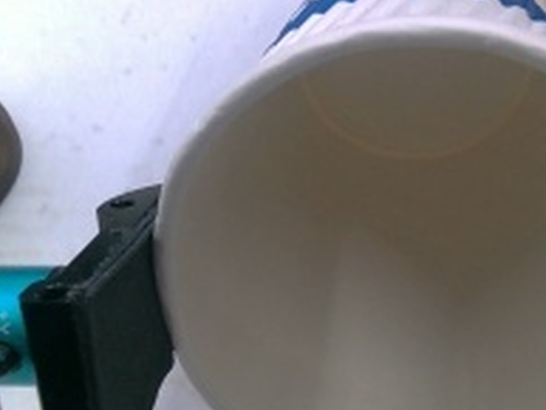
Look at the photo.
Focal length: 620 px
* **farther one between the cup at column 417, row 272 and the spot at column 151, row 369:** the cup at column 417, row 272
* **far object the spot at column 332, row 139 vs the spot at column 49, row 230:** the spot at column 49, row 230
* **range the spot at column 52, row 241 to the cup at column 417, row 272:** 7.4 in
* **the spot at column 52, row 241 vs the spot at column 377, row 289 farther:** the spot at column 52, row 241
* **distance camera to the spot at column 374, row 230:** 5.3 in
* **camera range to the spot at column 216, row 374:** 3.7 in
